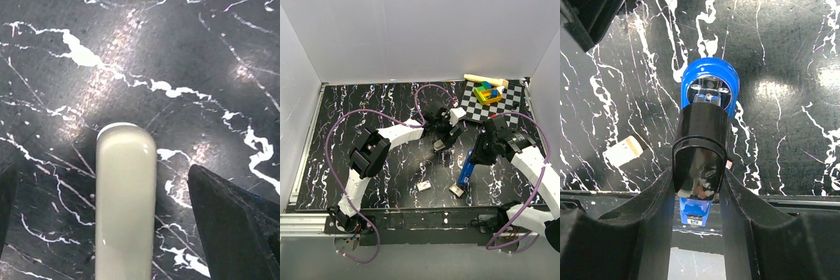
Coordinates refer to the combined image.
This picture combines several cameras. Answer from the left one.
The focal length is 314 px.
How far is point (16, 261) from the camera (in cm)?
19.3
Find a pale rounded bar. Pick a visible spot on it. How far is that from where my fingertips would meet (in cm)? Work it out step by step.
Where the fingertips would meet: pixel (102, 171), depth ≈ 14.9 cm
Pale rounded bar: pixel (125, 211), depth ≈ 14.4 cm
Ahead = object depth - fingertip depth = 14.4 - 14.9 = -0.5 cm
Right of the fingertips ≈ 1.1 cm
Down from the fingertips ≈ 1.8 cm
Distance = √(ahead² + right² + down²) = √((-0.5)² + 1.1² + 1.8²) = 2.2 cm
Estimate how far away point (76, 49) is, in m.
0.19
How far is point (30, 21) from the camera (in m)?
0.19
